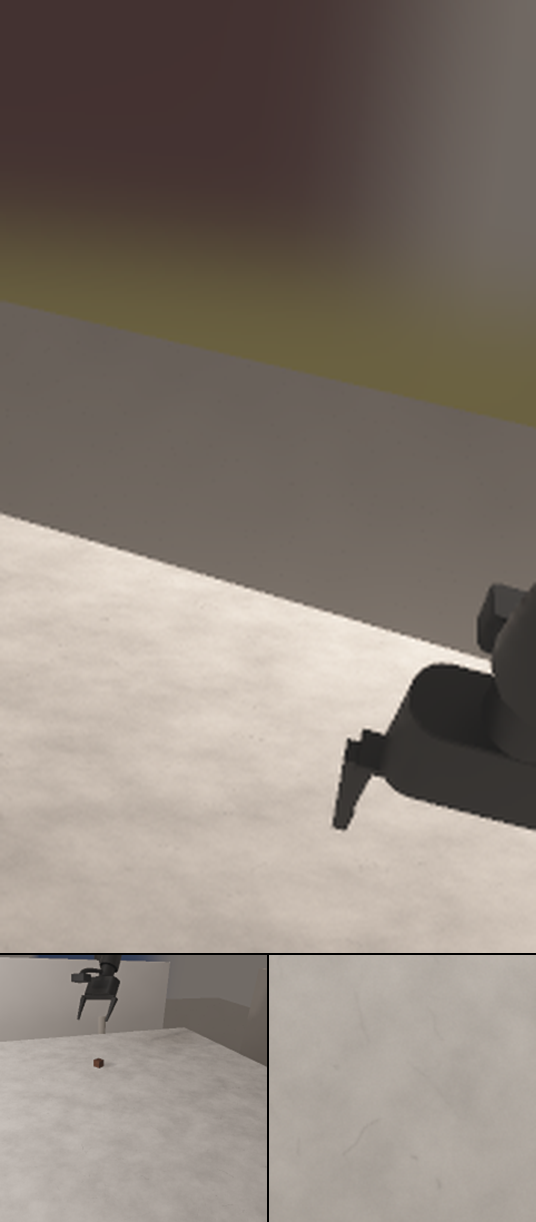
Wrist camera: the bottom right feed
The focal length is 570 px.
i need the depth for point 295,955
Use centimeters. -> 24.4
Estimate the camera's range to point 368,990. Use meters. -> 0.241
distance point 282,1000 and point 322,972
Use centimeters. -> 2.1
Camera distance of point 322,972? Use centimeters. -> 24.2
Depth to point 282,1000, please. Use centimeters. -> 24.2
